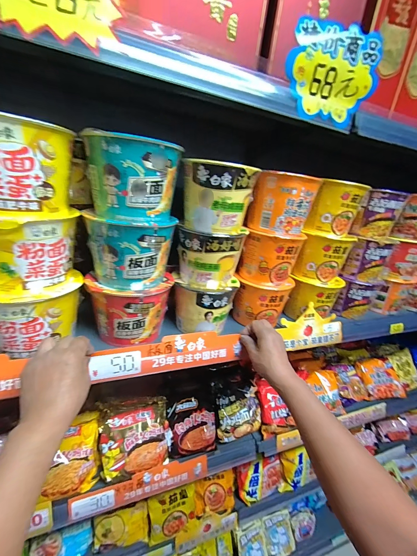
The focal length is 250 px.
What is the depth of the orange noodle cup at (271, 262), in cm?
52.8
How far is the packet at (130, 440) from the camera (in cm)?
58.0
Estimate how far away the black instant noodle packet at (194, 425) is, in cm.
64.6
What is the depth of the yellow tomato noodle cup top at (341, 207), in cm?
52.6
